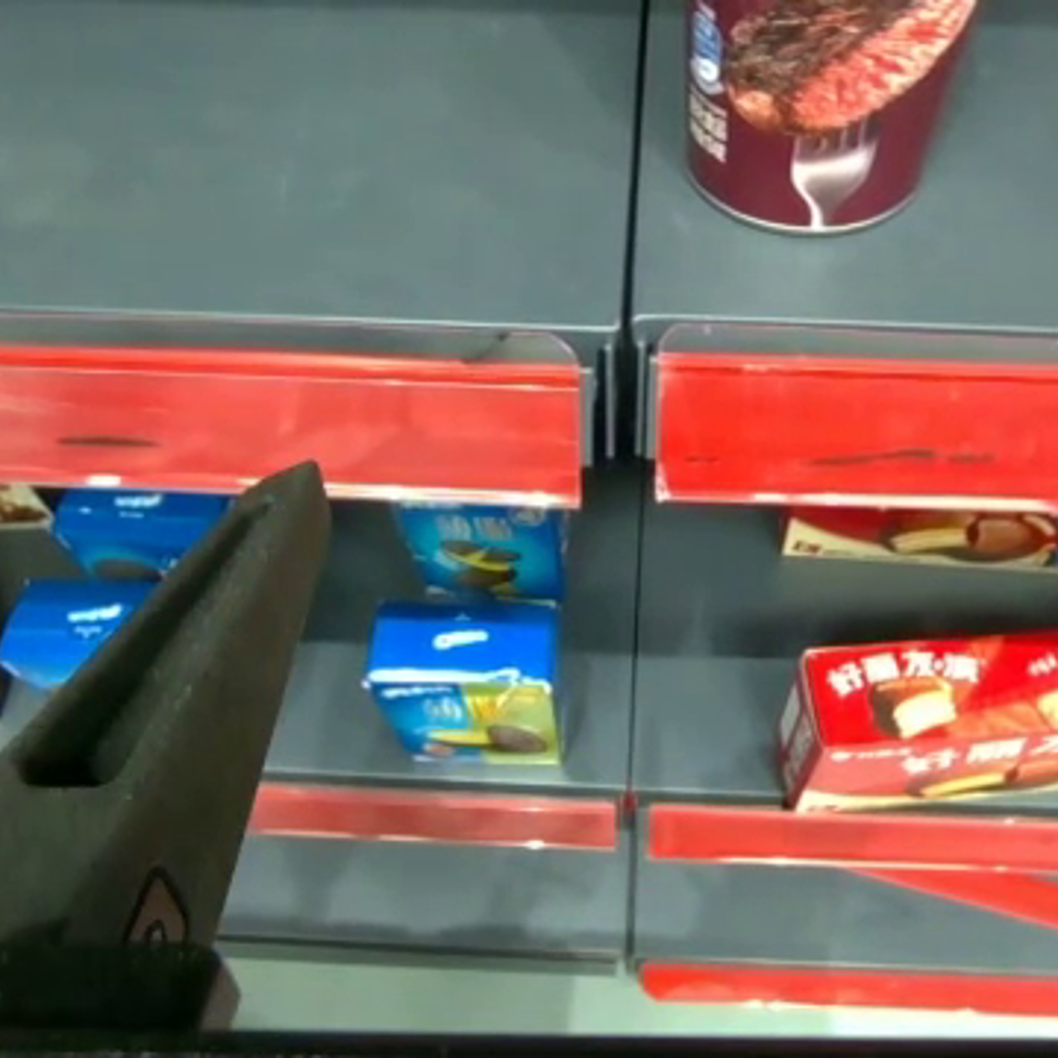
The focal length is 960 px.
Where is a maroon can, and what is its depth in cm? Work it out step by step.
Pixel: (818, 72)
Endpoints: (689, 116), (938, 116)
Span in the image = 938 - 689 = 249 px
Physical span ~ 5.9 cm
Distance from the camera = focal length * physical span / span in the image = 960 * 5.9 / 249 = 22.7 cm
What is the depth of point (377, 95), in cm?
31.8
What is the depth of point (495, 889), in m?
0.826
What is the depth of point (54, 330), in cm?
26.8
